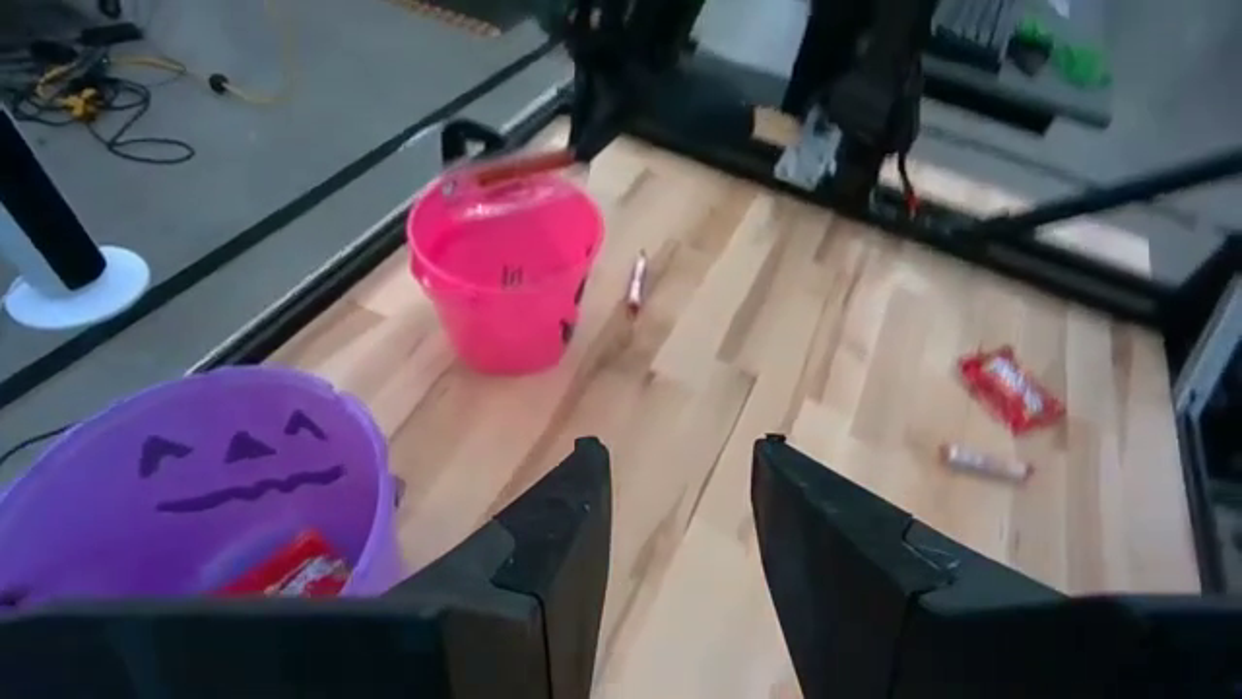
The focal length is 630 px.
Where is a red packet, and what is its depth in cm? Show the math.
Location: (1002, 387)
Edge pixels: (975, 354), (1041, 425)
Size in pixels = √((1041 − 975)² + (425 − 354)²) = 97 px
Actual size ≈ 8.2 cm
Depth = focal length × actual size / size in pixels = 630 × 8.2 / 97 = 53.3 cm
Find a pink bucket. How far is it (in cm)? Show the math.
Location: (507, 239)
Edge pixels: (495, 374), (508, 182)
Size in pixels = √((508 − 495)² + (374 − 182)²) = 192 px
Actual size ≈ 16.0 cm
Depth = focal length × actual size / size in pixels = 630 × 16.0 / 192 = 52.5 cm
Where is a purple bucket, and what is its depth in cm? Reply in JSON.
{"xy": [235, 459], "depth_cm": 37.5}
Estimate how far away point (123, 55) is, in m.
2.389
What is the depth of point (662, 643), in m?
0.398
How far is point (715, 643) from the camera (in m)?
0.402
